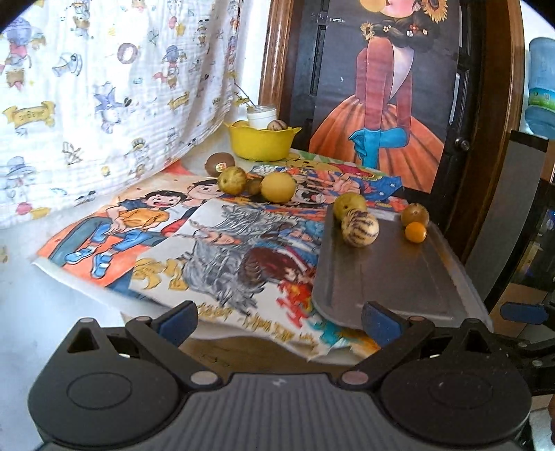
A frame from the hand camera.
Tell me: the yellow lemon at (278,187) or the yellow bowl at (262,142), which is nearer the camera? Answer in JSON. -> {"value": "yellow lemon"}
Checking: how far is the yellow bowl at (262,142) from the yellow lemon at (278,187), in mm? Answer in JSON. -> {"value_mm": 273}
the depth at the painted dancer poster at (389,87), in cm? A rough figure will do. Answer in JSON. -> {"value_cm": 84}
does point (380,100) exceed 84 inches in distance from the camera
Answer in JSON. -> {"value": false}
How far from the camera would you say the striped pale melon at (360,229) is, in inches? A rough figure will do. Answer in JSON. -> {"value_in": 12}
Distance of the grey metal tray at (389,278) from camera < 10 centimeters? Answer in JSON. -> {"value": false}
